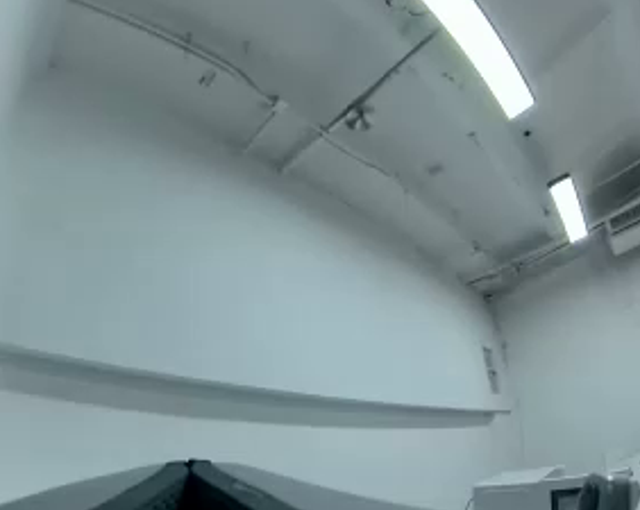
real distance the point at x=448, y=352 to the point at x=132, y=109: 3.16 m.
true distance the point at x=64, y=130 to the point at x=262, y=397: 1.67 m.
closest between the point at x=448, y=352 and the point at x=64, y=130: The point at x=64, y=130.
more distant: the point at x=55, y=429 or the point at x=348, y=454: The point at x=348, y=454.
